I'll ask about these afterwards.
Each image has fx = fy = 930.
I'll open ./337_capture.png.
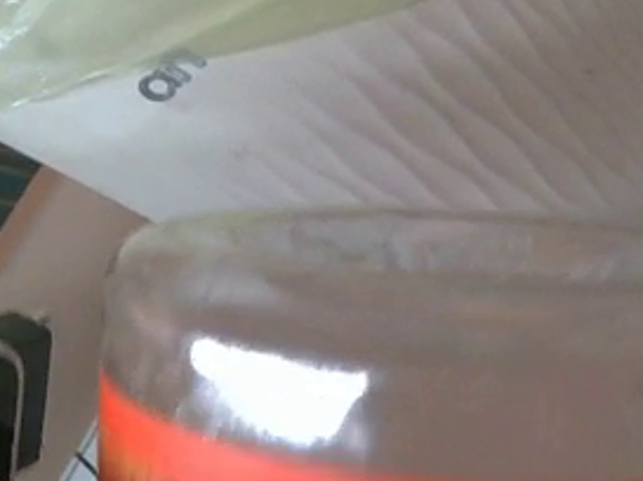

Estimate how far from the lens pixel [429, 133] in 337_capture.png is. 315 millimetres
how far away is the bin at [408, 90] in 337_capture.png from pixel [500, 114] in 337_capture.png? 40 millimetres
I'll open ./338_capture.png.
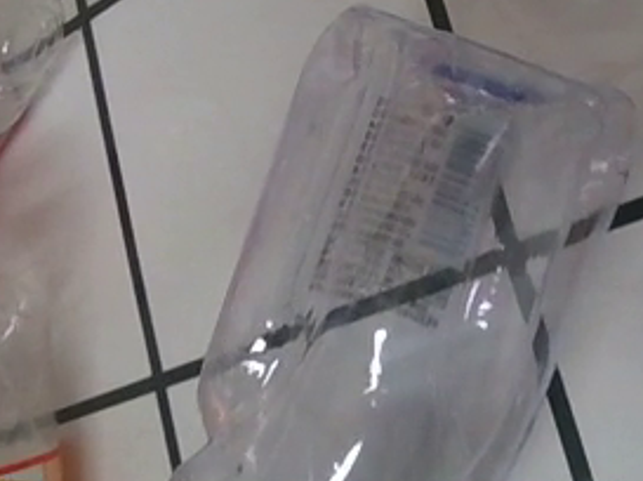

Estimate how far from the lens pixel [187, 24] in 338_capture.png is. 230 millimetres
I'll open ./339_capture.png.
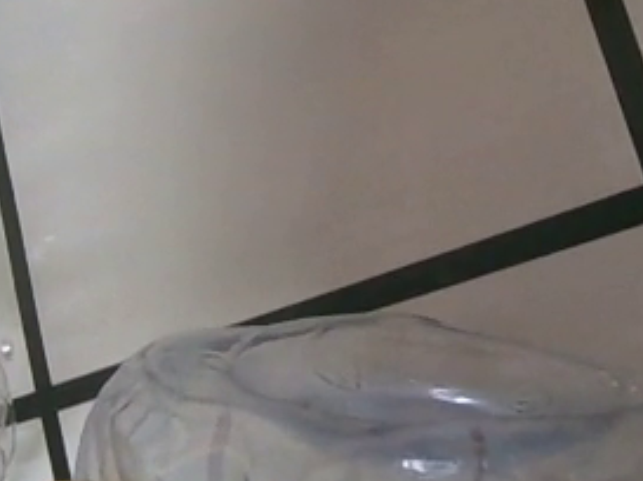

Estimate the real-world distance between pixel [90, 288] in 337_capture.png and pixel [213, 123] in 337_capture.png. 494 millimetres
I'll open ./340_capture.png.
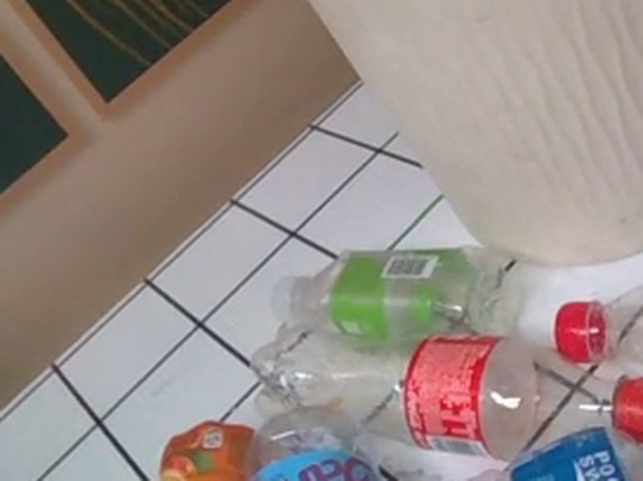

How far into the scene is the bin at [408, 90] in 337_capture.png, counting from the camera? 302 millimetres
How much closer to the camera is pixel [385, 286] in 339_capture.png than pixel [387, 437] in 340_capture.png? 399 millimetres
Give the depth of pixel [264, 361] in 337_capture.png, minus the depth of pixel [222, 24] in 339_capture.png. -58 millimetres
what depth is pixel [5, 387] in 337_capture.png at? 124 millimetres
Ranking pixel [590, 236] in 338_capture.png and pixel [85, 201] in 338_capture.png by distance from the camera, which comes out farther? Pixel [85, 201] in 338_capture.png
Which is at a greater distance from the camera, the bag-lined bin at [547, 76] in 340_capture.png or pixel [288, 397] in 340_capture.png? Pixel [288, 397] in 340_capture.png
